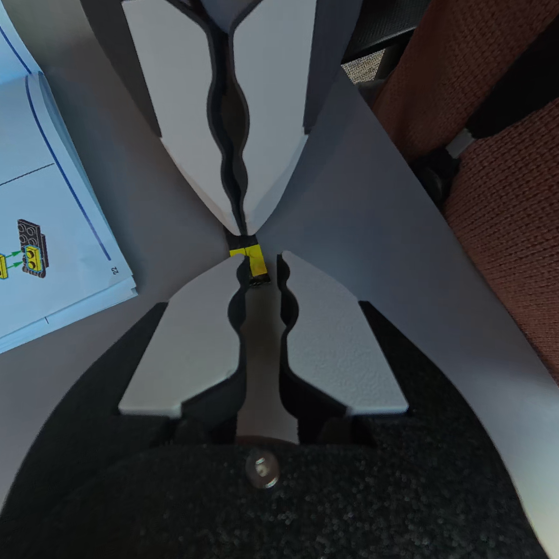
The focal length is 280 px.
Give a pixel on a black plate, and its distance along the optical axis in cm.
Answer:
(258,280), 15.2 cm

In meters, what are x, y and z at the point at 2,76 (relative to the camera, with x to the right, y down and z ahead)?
(-0.148, -0.109, 0.139)

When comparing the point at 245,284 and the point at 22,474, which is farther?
the point at 245,284

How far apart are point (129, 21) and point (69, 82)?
9.7 cm

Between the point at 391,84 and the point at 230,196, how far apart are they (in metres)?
0.179

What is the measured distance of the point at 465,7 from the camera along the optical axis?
0.464 feet

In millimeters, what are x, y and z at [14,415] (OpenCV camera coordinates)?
(-131, 66, 133)

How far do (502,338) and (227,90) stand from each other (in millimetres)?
224

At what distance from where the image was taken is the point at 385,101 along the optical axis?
21.6cm

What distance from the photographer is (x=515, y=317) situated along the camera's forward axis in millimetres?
176

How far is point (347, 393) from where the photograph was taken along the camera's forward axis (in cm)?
6.7

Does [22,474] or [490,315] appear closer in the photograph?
[22,474]

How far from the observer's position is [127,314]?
0.146m

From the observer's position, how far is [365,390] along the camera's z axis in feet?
0.225

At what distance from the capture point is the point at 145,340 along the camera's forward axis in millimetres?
78

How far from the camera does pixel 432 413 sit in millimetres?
65

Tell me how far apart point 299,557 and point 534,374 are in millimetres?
204

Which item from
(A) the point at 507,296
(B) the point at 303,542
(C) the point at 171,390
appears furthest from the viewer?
(A) the point at 507,296
